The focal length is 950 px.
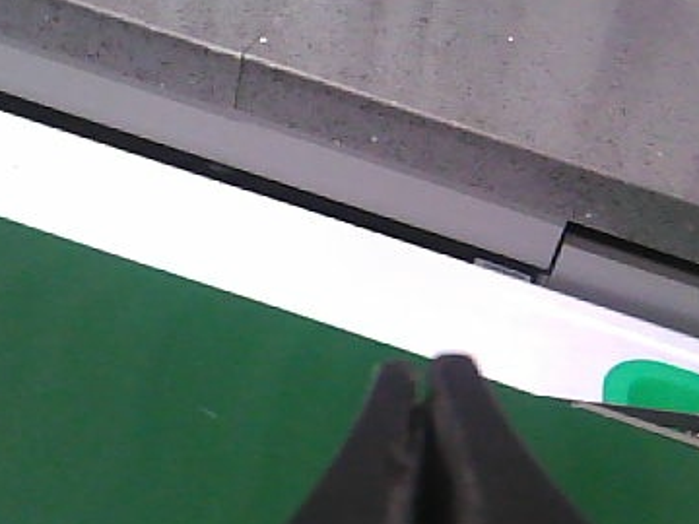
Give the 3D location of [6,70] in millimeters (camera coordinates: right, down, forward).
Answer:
(-223, -126, 637)

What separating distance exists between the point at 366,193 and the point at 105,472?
291 millimetres

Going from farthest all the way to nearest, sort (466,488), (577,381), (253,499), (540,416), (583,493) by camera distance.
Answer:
(577,381) > (540,416) > (583,493) > (253,499) > (466,488)

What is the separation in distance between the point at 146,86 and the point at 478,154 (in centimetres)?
21.5

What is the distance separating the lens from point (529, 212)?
1.906ft

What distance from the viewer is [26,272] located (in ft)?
1.41

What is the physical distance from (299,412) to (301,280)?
0.18 meters

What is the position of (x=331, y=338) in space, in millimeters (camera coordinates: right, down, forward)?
(-8, 34, 429)

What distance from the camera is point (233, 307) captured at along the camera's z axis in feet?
1.42

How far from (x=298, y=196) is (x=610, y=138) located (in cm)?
20.5

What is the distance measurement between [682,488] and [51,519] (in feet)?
0.80

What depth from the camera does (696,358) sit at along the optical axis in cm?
57.3

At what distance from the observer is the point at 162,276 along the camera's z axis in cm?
44.1

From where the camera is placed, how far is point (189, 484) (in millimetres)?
360

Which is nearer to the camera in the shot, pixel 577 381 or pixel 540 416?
pixel 540 416

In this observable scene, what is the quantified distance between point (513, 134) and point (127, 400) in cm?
28.4

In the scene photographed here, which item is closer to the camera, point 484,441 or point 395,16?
point 484,441

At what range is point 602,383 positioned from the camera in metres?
0.50

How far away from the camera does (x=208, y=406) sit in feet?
1.28

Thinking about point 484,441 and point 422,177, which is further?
point 422,177

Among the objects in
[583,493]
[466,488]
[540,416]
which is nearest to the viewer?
[466,488]

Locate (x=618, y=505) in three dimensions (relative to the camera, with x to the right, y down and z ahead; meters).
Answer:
(0.108, 0.097, 0.385)

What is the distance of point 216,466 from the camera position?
36.7 centimetres
